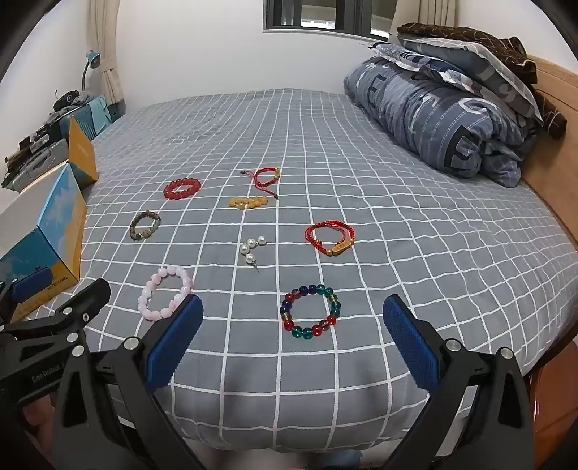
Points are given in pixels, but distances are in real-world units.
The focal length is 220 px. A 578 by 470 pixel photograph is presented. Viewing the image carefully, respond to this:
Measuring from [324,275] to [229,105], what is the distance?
1024mm

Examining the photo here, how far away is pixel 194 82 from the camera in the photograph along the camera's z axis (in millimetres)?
966

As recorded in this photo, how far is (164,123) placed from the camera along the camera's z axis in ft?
2.655

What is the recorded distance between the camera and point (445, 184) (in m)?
0.418

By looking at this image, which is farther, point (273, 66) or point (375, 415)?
point (273, 66)

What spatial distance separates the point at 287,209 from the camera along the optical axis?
1.101 feet

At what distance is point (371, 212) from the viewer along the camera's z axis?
336 millimetres

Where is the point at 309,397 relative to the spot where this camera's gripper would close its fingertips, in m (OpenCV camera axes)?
(0.011, 0.096, 0.017)

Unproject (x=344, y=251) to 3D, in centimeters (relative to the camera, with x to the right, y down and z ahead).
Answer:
(6.2, 2.0, 27.7)

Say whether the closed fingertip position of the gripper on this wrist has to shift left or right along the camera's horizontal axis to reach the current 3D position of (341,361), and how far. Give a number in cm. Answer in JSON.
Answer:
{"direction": "right", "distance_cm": 4.0}

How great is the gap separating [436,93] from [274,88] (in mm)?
903

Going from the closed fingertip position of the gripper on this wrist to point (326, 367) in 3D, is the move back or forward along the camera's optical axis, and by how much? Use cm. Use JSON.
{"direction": "forward", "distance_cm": 3.7}

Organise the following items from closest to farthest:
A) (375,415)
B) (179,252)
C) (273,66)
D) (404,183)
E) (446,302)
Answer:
1. (375,415)
2. (446,302)
3. (179,252)
4. (404,183)
5. (273,66)

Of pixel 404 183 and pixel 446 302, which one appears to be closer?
pixel 446 302

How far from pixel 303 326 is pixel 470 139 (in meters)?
0.533

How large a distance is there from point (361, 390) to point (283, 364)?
0.072m

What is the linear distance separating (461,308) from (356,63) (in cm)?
127.9

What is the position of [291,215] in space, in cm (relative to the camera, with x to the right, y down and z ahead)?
(-0.5, -2.9, 32.5)

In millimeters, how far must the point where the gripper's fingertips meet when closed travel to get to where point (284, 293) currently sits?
105

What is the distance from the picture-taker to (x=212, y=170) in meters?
0.438

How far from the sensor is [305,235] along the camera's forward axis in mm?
296

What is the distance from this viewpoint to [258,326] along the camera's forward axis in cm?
19.6

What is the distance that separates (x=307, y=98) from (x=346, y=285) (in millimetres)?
1027

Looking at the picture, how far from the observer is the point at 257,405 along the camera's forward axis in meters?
0.140

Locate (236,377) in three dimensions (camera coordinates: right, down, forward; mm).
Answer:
(-50, 120, 157)

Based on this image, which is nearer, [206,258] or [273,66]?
[206,258]

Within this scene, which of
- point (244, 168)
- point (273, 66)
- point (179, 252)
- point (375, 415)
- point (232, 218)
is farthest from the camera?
point (273, 66)
